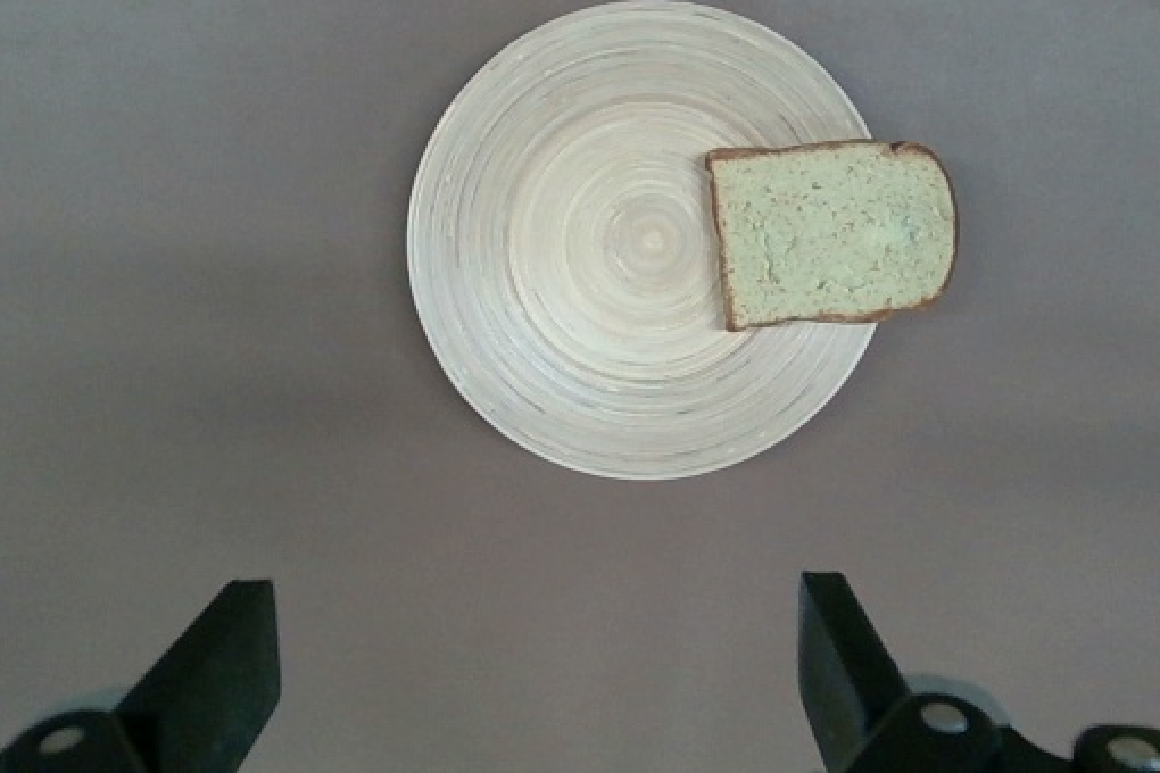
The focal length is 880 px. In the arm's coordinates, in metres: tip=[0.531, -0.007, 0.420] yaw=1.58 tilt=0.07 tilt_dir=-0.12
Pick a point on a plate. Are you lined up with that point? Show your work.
Plate: pixel (562, 239)
Where the gripper would land: (589, 252)
Gap right in the image: about -0.017 m
Gap up in the image: about 0.008 m
Image right, in the arm's axes = (cos(yaw), sin(yaw)) = (cos(1.58), sin(1.58)) = (-0.009, 1.000)
Image up, in the arm's axes = (-sin(yaw), cos(yaw)) = (-1.000, -0.009)
Move = gap right * image right + gap up * image up = -0.017 * (-0.009, 1.000) + 0.008 * (-1.000, -0.009) = (-0.008, -0.017) m
Goal = tip + move = (0.531, -0.007) + (-0.008, -0.017) = (0.523, -0.024) m
Length of the move = sqrt((-0.008)^2 + (-0.017)^2) = 0.019 m
Lined up (within 0.02 m)? 0.019 < 0.02, so yes
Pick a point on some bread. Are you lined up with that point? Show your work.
Bread: pixel (835, 233)
Where the gripper would land: (589, 252)
Gap right in the image: about 0.149 m
Gap up in the image: about 0.015 m
Image right, in the arm's axes = (cos(yaw), sin(yaw)) = (cos(1.58), sin(1.58)) = (-0.009, 1.000)
Image up, in the arm's axes = (-sin(yaw), cos(yaw)) = (-1.000, -0.009)
Move = gap right * image right + gap up * image up = 0.149 * (-0.009, 1.000) + 0.015 * (-1.000, -0.009) = (-0.016, 0.149) m
Goal = tip + move = (0.531, -0.007) + (-0.016, 0.149) = (0.515, 0.142) m
Length of the move = sqrt((-0.016)^2 + 0.149^2) = 0.150 m
Lined up (within 0.02 m)? 0.150 >= 0.02, so no
